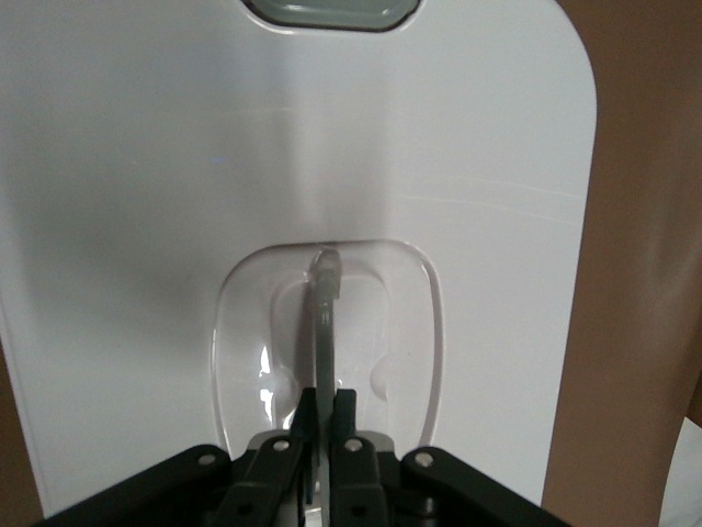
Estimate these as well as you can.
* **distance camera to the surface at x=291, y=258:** 17.8cm.
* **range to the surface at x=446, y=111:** 17.4cm.
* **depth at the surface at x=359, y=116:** 16.6cm.
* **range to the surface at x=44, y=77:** 13.8cm.
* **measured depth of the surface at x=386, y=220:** 18.6cm.
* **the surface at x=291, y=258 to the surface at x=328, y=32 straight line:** 8.8cm.
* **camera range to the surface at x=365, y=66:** 15.9cm.
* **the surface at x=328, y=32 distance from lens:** 15.8cm.
